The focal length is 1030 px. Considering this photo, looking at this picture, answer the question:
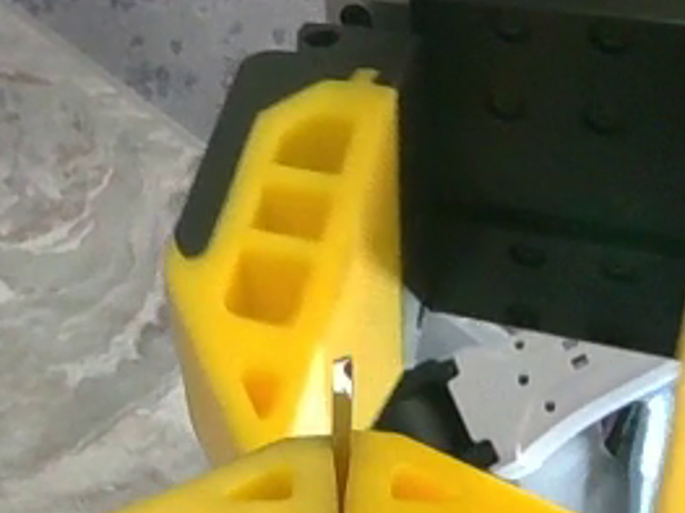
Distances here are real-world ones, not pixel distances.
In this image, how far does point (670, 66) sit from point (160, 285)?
549 mm

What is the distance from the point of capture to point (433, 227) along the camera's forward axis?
0.19 metres

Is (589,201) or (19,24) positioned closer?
(589,201)

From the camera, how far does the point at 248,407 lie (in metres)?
0.13

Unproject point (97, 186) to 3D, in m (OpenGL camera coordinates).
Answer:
(-0.166, 0.048, -0.690)

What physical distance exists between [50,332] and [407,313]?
0.46m

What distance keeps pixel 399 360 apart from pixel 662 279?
4.7 centimetres

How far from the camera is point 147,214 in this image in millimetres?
706

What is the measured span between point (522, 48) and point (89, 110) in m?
0.61

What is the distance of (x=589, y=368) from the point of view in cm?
52.9

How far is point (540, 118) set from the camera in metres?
0.17

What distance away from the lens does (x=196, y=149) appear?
782 millimetres

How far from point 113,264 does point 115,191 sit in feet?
0.21

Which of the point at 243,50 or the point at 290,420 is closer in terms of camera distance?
the point at 290,420

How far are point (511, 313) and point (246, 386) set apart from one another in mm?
75

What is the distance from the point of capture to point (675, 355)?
18.7cm

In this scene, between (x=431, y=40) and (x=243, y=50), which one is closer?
(x=431, y=40)

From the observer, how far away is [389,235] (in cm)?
15.9

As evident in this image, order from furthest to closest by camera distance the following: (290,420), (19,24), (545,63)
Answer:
(19,24)
(545,63)
(290,420)

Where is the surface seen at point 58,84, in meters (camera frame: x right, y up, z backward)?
(-0.204, 0.123, -0.722)

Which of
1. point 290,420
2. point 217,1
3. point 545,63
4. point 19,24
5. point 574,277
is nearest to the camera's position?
point 290,420

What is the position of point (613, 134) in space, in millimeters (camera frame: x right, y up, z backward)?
(44, 20, -167)

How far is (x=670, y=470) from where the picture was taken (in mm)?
119
